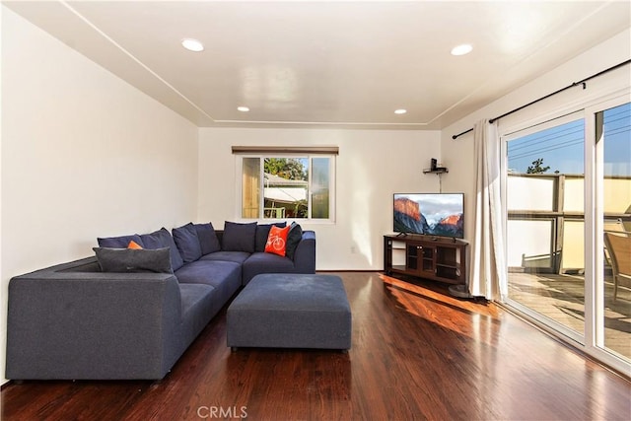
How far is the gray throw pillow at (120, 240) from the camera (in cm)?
238.7
